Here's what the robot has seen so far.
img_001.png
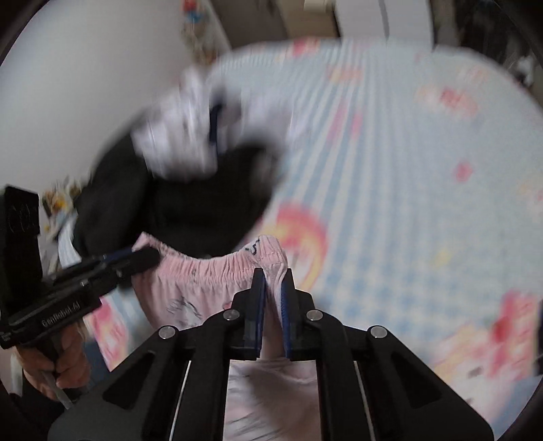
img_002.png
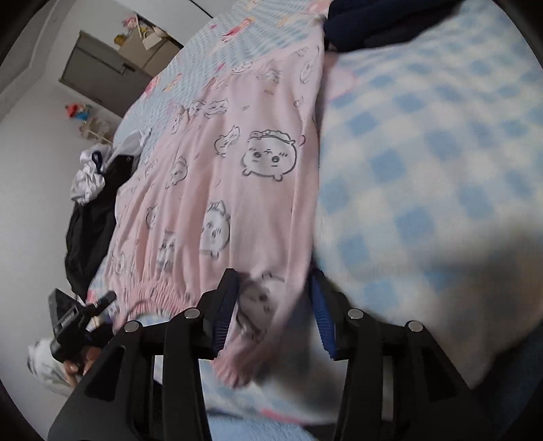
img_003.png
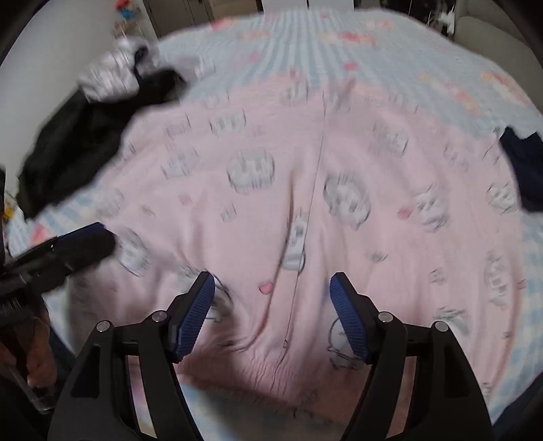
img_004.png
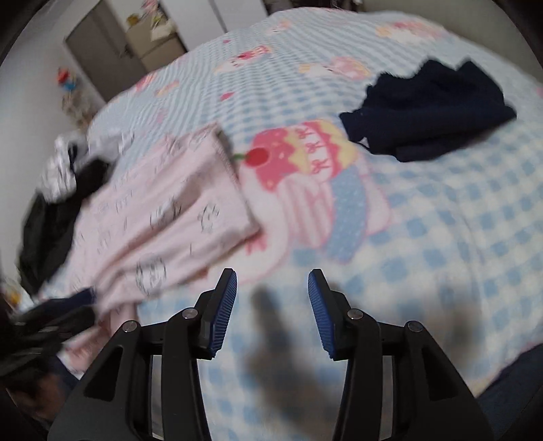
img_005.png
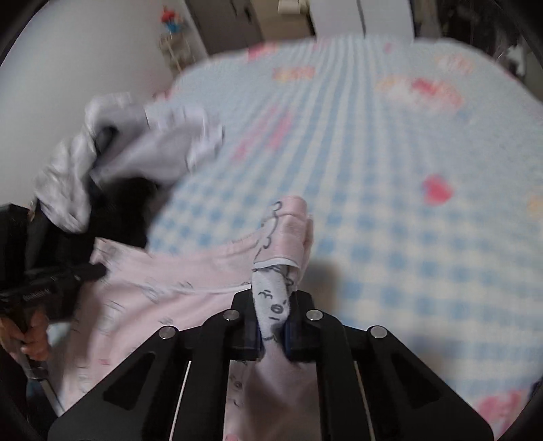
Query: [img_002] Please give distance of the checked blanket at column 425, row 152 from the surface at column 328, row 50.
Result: 15.6 centimetres
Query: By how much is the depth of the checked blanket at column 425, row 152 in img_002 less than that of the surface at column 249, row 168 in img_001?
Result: 23.7 centimetres
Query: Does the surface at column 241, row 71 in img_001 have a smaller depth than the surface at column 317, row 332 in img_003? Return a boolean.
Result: false
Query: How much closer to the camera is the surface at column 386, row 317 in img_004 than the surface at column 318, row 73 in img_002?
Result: 2.6 centimetres
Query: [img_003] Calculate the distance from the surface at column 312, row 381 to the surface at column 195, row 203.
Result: 15.7 centimetres
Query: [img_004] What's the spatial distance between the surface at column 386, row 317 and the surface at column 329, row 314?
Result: 5.9 centimetres
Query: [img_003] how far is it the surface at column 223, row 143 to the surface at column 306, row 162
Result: 9.0 centimetres
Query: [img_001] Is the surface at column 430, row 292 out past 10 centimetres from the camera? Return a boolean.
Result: true
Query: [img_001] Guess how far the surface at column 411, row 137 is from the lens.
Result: 30.3 centimetres
